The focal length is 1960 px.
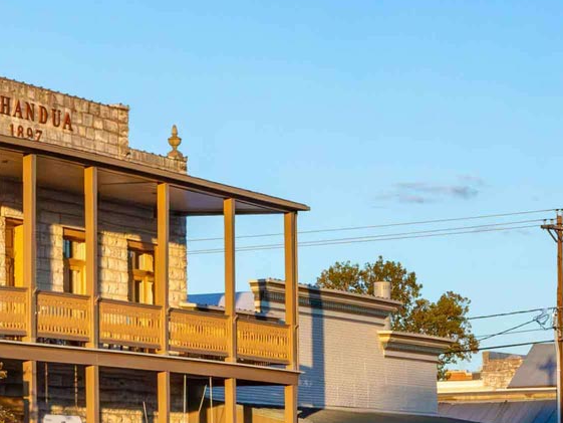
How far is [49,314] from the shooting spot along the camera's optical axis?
113ft

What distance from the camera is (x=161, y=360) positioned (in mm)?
36530

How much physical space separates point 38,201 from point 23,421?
4.77 meters

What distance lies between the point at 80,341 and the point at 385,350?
15990mm

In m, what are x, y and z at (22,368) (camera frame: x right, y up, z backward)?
(-4.74, -2.88, -36.40)

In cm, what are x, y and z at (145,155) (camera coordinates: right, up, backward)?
(-290, 119, -4236)

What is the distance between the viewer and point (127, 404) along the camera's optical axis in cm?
3962

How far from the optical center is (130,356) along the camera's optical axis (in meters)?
35.8

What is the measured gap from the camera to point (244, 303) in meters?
47.5

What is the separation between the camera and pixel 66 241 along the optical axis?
38.9 metres

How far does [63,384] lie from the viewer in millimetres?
37623

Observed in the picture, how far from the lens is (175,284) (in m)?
41.3

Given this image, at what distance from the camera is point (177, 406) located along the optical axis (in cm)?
4070

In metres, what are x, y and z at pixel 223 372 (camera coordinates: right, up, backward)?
(-1.13, -3.13, -38.37)
